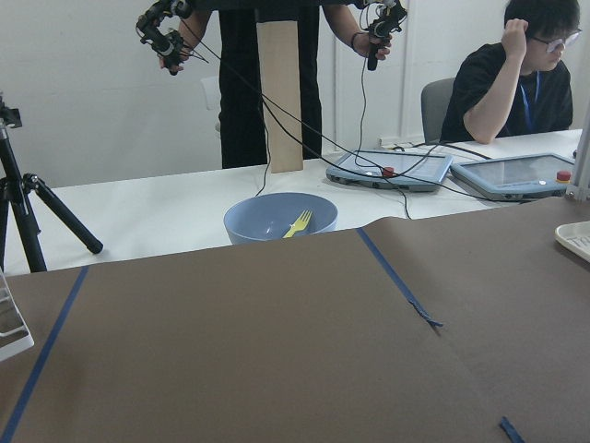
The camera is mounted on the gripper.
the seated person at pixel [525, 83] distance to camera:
147.9 centimeters.
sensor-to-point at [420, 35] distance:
242.8 centimeters.
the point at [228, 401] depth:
37.3 centimeters.
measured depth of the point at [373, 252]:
58.9 centimeters.
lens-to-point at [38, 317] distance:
49.6 centimeters.
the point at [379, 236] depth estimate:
62.3 centimeters.
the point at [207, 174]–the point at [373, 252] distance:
75.9 centimeters.
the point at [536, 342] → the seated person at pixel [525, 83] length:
134.2 centimeters.
